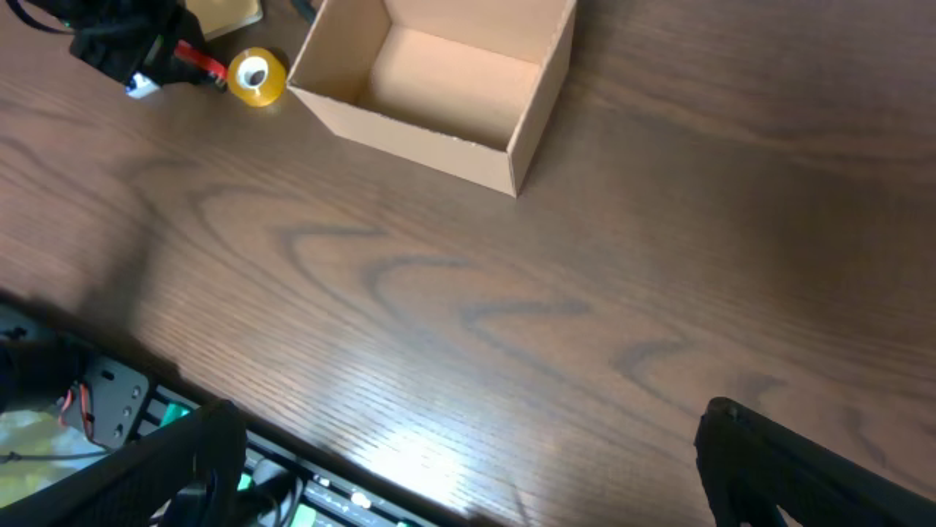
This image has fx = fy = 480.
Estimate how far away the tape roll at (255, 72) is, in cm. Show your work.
Actual size ≈ 5.9 cm
Edges: (236, 57), (276, 97)
Size in the image = sqrt((276 - 236)^2 + (97 - 57)^2) = 57 px
Depth = focal length * actual size / size in the image = 480 * 5.9 / 57 = 49.7 cm
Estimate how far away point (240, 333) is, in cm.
45.2
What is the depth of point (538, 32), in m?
0.403
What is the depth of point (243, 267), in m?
0.463
